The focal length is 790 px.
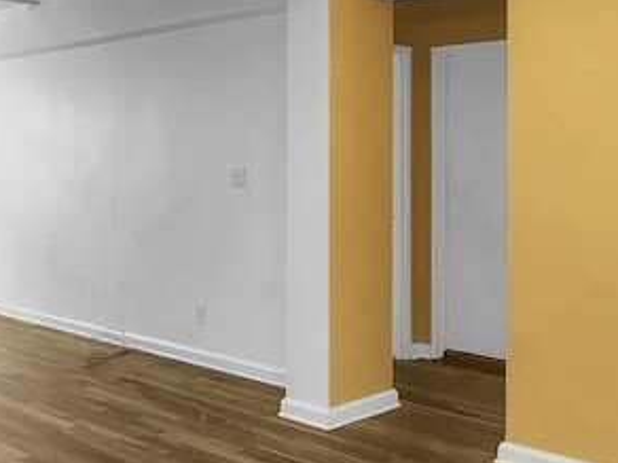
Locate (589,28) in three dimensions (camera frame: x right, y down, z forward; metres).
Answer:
(1.14, -0.83, 3.04)

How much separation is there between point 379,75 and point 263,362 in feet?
6.34

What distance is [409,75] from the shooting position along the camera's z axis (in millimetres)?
5149

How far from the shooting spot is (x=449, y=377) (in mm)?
4884

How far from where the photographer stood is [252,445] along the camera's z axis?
12.8 feet

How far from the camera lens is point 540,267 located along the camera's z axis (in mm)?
3288

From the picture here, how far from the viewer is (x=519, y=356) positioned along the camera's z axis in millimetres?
3413

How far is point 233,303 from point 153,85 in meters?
1.66

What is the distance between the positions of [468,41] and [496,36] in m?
0.20

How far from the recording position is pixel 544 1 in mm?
3173

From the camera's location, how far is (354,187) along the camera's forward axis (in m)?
4.06

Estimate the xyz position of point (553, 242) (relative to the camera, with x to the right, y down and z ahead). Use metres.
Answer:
(1.03, 0.05, 3.23)

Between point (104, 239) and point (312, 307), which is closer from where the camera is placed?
point (312, 307)

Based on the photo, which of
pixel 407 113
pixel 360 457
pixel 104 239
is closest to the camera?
pixel 360 457

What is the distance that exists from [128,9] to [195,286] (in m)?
1.92

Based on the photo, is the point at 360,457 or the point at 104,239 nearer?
the point at 360,457

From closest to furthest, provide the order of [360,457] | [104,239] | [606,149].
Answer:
[606,149]
[360,457]
[104,239]

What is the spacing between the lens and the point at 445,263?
5.23 metres

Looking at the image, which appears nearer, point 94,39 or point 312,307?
point 312,307

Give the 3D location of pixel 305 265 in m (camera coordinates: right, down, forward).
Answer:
(-0.01, 0.17, 4.11)

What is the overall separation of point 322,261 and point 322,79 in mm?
912

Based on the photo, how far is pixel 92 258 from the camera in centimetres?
631

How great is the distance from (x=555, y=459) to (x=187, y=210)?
3.03m
